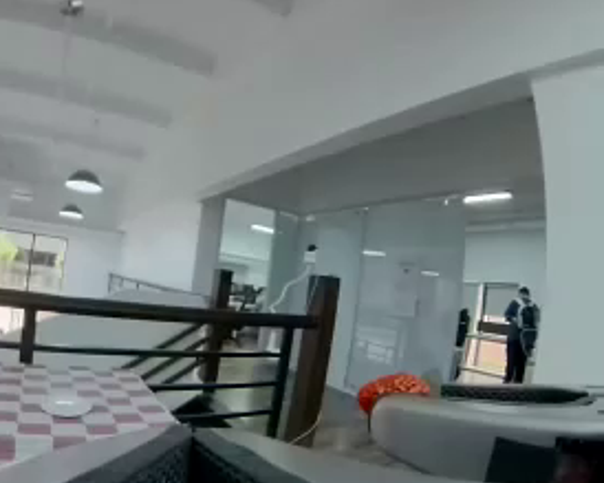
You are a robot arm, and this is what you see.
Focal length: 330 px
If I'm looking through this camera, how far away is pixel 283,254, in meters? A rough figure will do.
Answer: about 5.1 m
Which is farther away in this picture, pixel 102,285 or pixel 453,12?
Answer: pixel 102,285
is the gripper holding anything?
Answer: Nothing that can be seen
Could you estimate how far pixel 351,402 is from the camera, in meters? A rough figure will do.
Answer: about 3.6 m
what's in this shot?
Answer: A tilted view of a bright indoor space with a checkered tablecloth, a dark railing, glass partitions, a grey cushioned seat with something orange-red by it, and a person standing in the background.
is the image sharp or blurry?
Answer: Somewhat blurry and low-res
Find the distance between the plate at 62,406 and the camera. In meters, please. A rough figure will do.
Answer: about 0.7 m
